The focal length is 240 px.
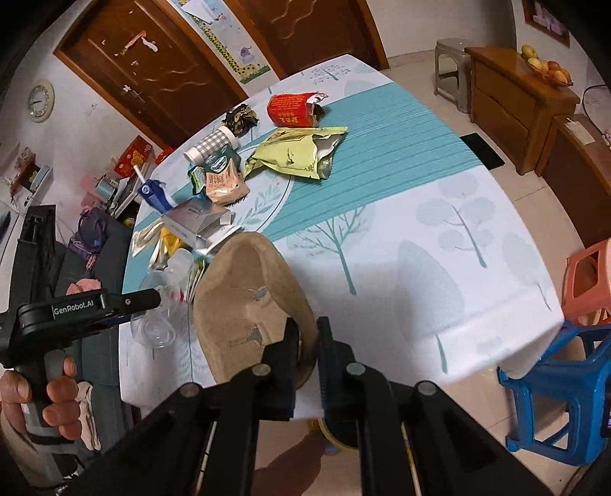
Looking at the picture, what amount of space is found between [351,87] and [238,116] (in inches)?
8.28

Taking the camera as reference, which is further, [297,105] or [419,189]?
[297,105]

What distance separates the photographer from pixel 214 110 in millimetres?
1684

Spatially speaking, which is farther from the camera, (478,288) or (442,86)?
(442,86)

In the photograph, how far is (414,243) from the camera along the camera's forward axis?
0.192 metres

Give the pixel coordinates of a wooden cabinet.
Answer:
(516, 107)

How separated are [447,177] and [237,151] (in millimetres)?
340

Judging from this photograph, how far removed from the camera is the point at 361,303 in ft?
0.637

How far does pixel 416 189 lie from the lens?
209 millimetres

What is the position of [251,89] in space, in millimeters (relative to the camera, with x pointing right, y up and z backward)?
(-437, 1382, -1458)

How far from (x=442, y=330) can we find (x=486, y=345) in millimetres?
42

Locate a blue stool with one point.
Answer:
[558,393]

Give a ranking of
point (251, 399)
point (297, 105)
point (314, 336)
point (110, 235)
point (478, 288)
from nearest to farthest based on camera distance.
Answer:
point (251, 399) → point (314, 336) → point (478, 288) → point (297, 105) → point (110, 235)

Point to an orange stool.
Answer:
[588, 282]

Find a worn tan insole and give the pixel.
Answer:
(248, 298)

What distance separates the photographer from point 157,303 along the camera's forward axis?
185 mm

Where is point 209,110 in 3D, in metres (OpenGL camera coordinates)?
(-0.872, 1.387, -1.669)

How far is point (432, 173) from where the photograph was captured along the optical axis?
207mm

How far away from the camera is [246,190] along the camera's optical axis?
304mm

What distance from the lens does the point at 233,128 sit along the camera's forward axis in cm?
36.3

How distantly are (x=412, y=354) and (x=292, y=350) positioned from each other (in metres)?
0.117
